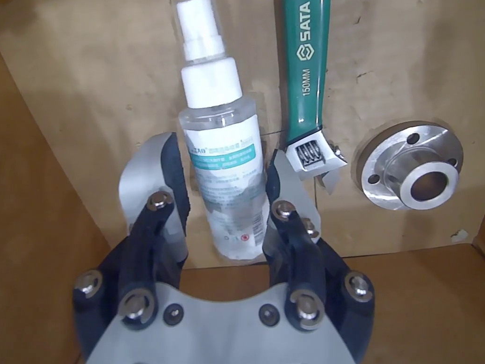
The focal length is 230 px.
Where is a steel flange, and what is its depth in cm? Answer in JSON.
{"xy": [409, 172], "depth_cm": 10.9}
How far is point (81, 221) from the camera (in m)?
0.175
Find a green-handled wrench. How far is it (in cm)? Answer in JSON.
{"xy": [307, 45], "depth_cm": 10.0}
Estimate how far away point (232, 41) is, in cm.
11.4
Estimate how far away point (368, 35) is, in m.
0.103
